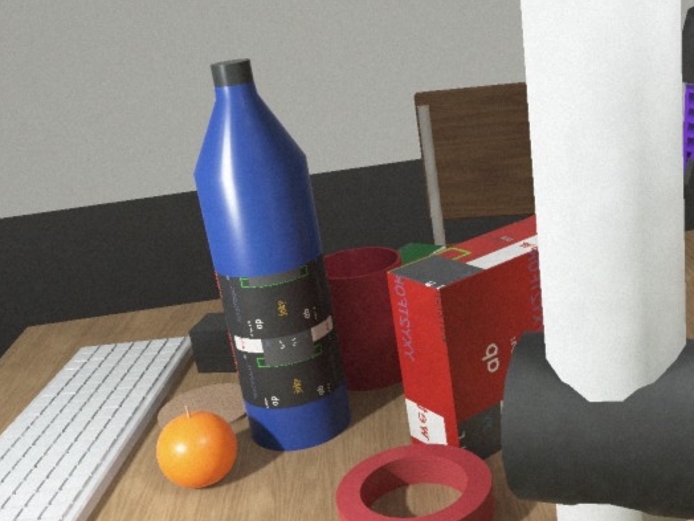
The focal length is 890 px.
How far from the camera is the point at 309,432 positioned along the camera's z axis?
0.731m

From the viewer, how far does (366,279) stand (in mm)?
782

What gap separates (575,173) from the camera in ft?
1.233

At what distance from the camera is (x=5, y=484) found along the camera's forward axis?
728 mm

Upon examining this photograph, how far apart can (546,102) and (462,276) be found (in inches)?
10.45

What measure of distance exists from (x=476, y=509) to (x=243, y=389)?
0.246m

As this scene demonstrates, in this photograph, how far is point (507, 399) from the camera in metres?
0.424

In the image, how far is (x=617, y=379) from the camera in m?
0.397

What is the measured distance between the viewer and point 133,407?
824mm

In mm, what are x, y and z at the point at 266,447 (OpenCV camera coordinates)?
(-67, 156, 745)

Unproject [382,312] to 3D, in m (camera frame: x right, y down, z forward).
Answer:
(0.032, 0.046, 0.795)

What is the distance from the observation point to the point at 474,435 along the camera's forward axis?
0.662 meters

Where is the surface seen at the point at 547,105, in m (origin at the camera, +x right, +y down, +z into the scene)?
(0.086, -0.067, 0.377)

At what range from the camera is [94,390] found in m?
0.874
